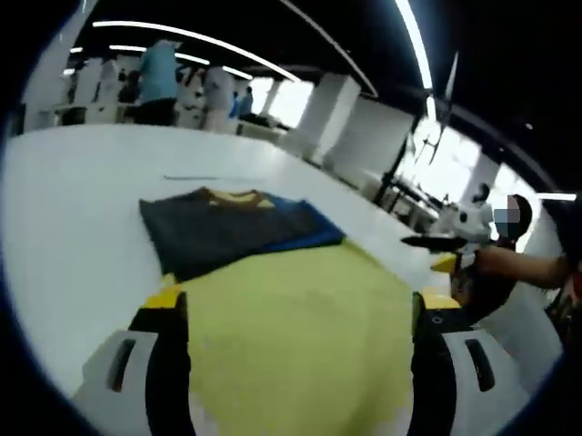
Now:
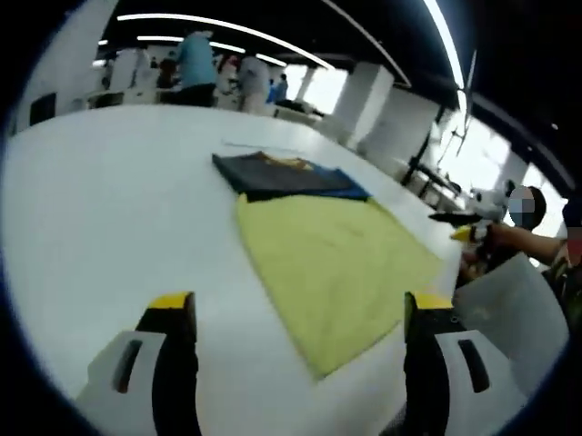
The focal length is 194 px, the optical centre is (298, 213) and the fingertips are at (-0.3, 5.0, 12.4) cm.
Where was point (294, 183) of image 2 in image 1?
[246, 236]
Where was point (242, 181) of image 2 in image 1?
[174, 246]
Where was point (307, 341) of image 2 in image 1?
out of view
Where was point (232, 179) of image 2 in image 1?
[160, 242]
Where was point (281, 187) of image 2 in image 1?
[228, 250]
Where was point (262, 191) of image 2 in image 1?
[200, 262]
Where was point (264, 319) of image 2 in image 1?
out of view
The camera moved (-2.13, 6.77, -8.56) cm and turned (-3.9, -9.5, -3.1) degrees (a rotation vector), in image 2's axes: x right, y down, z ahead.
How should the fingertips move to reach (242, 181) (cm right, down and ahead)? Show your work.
Match in image 1: (174, 246)
Lens distortion: too large to triangulate
Depth by eye ≈ 28.2 cm
Right of the camera ≈ -8.6 cm
Down from the camera ≈ -4.9 cm
Offset = (right, down, depth) − fingertips = (-8.6, -4.9, 28.2) − (-0.3, 5.0, 12.4) = (-8.3, -9.9, 15.8) cm
Between the fingers? no
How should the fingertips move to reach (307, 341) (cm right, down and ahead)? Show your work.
Match in image 1: out of view, so can't triangulate
Depth by eye ≈ 13.3 cm
Right of the camera ≈ 0.7 cm
Down from the camera ≈ 10.5 cm
Offset = (right, down, depth) − fingertips = (0.7, 10.5, 13.3) − (-0.3, 5.0, 12.4) = (1.0, 5.5, 0.9) cm
Between the fingers? no
